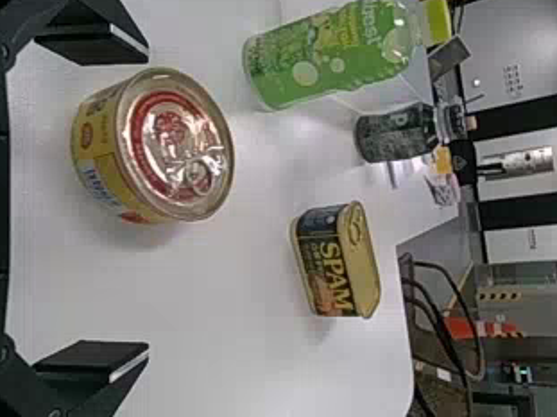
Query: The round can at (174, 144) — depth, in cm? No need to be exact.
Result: 19 cm
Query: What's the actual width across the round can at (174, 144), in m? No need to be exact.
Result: 0.08 m
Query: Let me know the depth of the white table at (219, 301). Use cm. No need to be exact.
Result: 24 cm
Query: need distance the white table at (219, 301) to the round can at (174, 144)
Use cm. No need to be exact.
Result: 11 cm
